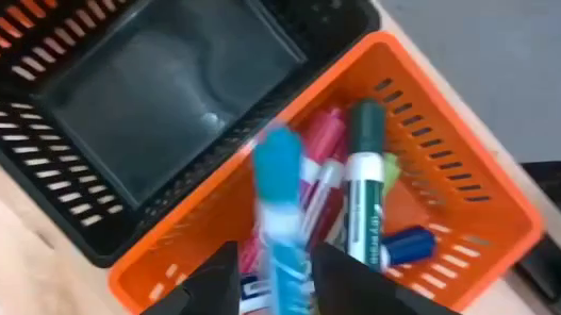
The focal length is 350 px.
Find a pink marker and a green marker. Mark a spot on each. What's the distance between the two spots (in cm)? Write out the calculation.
Pink marker: at (325, 132), depth ≈ 16.8 cm
Green marker: at (367, 113), depth ≈ 15.8 cm
Offset in the image plane ≈ 1.9 cm
Depth offset = 16.8 - 15.8 = 1.0 cm
Total distance = sqrt(offset in the image plane^2 + depth offset^2) = sqrt(1.9^2 + 1.0^2) = 2.1 cm
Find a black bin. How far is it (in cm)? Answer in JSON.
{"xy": [110, 92], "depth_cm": 18.6}
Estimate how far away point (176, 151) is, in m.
0.190
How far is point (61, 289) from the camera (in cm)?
19.2
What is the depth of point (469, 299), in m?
0.147
